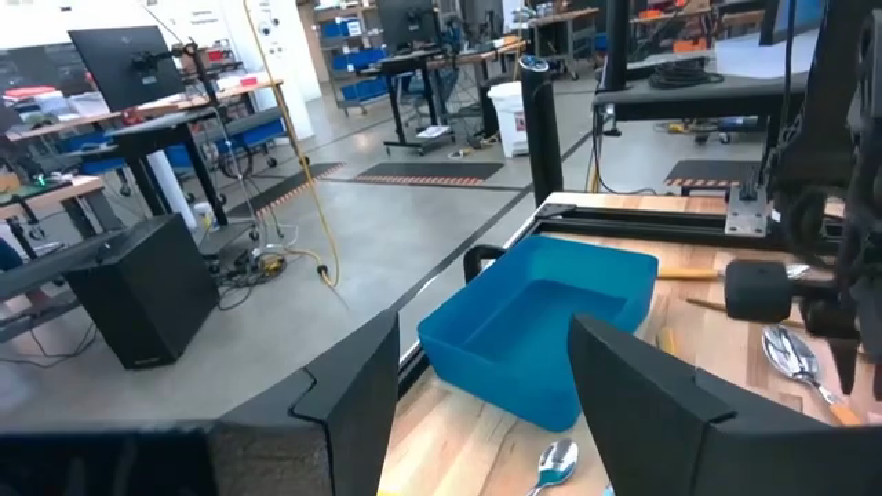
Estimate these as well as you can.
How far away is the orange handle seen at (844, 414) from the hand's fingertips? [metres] approximately 0.446 m
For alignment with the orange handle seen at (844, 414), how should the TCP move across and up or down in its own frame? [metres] 0.332 m to the right, then 0.205 m down
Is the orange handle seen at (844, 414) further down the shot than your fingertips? yes
